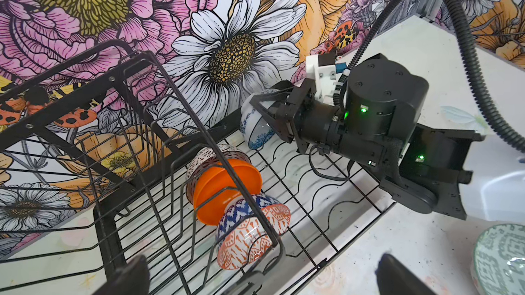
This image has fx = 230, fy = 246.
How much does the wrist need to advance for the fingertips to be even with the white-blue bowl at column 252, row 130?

Something like 0.284 metres.

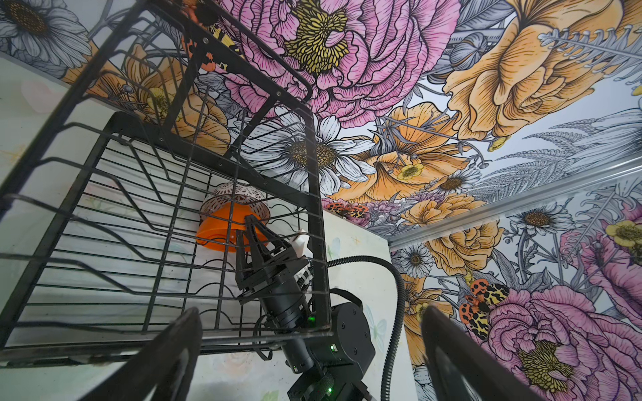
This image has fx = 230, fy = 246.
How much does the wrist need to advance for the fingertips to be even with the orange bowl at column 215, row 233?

Something like 0.231 metres.

